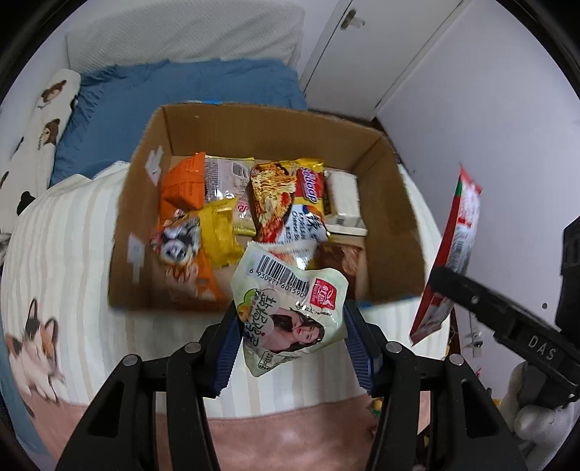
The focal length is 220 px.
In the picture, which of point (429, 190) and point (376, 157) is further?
point (429, 190)

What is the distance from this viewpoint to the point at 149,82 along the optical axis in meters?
0.724

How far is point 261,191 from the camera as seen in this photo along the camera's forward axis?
0.962 ft

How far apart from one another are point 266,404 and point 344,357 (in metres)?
0.130

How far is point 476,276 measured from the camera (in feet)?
3.608

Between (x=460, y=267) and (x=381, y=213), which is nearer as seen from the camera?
(x=460, y=267)

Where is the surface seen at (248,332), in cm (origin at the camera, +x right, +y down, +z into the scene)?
(-2.1, 4.3, 10.4)

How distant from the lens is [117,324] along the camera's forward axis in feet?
0.684

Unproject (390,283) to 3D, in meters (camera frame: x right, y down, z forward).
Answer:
(0.136, 0.050, 0.280)

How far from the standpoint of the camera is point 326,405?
262mm

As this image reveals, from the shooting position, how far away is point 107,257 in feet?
0.737

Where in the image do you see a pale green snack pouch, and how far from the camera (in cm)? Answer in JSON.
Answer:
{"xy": [290, 312], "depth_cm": 10.2}

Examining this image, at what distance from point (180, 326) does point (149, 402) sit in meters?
0.209

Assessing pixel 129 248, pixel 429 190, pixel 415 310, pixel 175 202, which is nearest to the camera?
pixel 129 248

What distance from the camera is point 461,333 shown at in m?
1.214

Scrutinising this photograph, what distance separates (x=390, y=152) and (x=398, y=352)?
0.948 feet

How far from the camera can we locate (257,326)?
0.103 metres

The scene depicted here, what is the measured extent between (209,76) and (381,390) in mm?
1297
